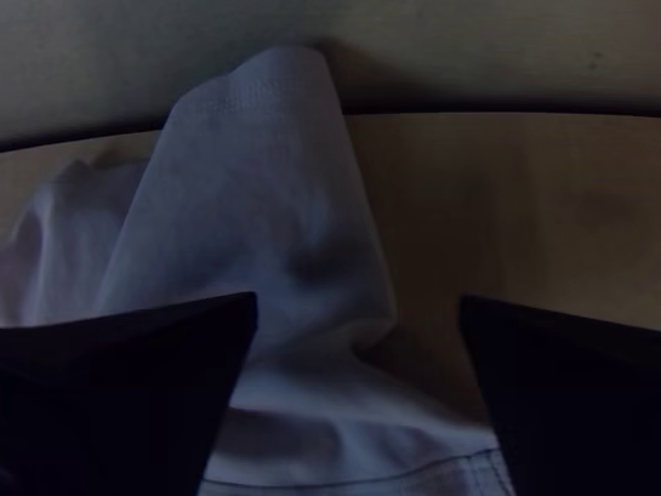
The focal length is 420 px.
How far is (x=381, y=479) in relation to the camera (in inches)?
4.43

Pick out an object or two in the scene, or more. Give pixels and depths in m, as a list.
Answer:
- sleeve (263, 188): 0.125 m

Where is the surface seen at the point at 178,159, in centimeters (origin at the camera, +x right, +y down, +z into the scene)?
(-5.1, -2.8, 13.1)

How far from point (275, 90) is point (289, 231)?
0.149ft

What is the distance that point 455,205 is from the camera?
0.133 m

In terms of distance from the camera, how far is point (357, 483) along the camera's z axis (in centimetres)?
11.3

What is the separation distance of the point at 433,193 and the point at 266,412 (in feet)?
0.291

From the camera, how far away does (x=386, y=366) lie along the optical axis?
12.2 cm

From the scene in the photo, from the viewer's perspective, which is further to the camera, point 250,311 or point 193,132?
point 193,132

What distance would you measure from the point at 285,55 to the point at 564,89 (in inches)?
4.48

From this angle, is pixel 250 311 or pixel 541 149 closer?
pixel 250 311

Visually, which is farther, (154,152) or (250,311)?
(154,152)

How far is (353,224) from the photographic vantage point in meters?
0.122

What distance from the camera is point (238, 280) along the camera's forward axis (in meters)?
0.125

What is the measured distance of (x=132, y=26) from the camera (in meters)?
0.123

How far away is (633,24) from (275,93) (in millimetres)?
132

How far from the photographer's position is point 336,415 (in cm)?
11.3

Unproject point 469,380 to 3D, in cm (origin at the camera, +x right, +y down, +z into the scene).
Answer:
(4.1, 4.1, 11.8)
